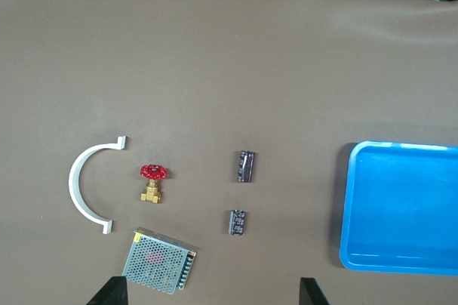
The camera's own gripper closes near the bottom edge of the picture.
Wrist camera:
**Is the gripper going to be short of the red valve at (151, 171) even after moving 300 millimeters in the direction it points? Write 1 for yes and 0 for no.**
1

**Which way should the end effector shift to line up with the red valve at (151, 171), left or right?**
left

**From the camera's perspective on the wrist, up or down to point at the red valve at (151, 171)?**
up

